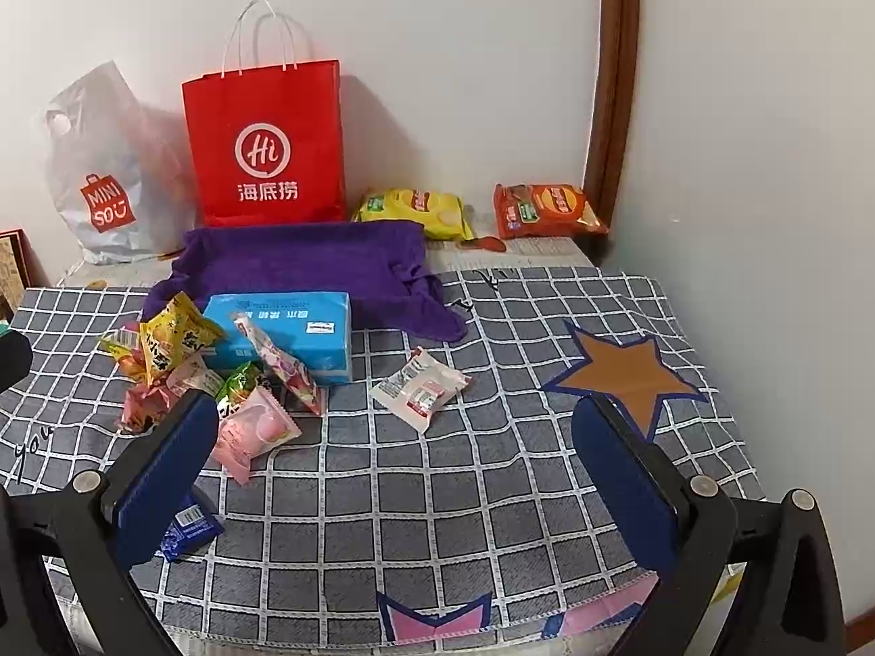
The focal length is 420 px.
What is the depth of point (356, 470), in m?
0.305
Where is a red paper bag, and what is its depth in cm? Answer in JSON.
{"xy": [265, 130], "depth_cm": 55.1}
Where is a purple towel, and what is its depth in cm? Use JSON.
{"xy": [366, 261], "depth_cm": 58.8}
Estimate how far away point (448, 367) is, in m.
0.405
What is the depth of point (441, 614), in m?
0.211
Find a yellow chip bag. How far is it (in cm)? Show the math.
Position in the image: (438, 212)
Edge pixels: (359, 207), (465, 219)
Size in pixels = √((465 - 359)² + (219 - 207)²) = 107 px
Actual size ≈ 16.9 cm
Distance = focal length · actual size / size in pixels = 420 · 16.9 / 107 = 66.3 cm
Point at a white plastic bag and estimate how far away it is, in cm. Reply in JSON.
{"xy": [118, 181], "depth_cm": 51.8}
